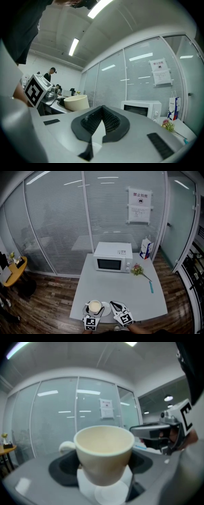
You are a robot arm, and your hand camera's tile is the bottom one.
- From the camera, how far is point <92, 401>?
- 102.2 cm
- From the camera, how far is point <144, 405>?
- 409.2 cm
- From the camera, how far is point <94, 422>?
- 100.6 cm
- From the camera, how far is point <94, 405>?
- 103.0 cm
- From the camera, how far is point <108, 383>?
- 123.7 cm
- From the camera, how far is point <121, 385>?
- 141.0 cm
